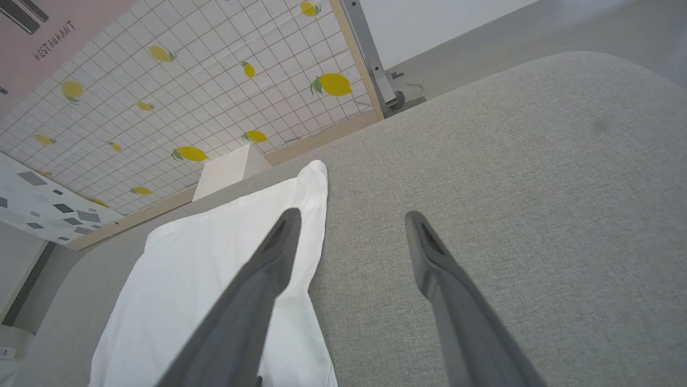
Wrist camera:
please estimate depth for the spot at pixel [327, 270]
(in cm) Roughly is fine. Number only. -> 26
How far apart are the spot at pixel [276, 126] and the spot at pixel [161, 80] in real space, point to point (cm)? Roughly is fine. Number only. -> 35
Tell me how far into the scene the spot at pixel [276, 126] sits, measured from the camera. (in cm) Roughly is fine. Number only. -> 92
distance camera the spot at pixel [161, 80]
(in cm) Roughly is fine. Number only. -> 76
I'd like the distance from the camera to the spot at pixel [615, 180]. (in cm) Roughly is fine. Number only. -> 20
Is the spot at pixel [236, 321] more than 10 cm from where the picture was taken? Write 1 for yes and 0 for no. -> 0
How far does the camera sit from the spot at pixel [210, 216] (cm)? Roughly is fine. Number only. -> 41
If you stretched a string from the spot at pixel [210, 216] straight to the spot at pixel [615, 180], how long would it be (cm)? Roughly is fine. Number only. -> 47
